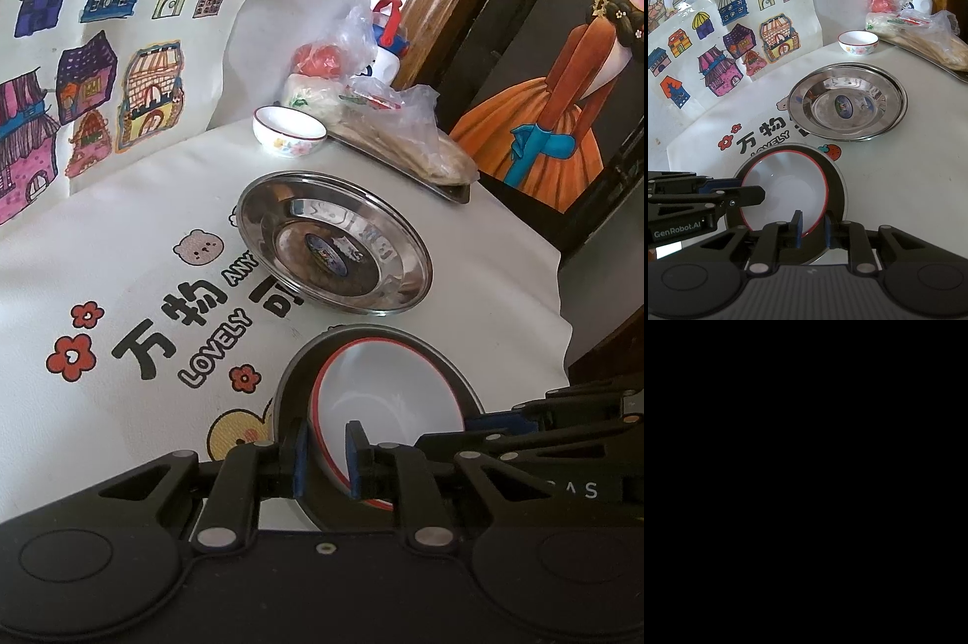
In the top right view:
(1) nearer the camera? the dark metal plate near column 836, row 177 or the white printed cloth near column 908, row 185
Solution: The dark metal plate
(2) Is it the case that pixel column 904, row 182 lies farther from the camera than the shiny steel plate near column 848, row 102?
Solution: No
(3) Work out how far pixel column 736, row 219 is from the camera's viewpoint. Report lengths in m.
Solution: 0.157 metres
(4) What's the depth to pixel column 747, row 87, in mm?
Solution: 367 millimetres
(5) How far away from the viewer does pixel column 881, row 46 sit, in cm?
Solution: 34.3 centimetres
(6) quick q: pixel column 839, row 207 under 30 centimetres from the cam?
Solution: Yes
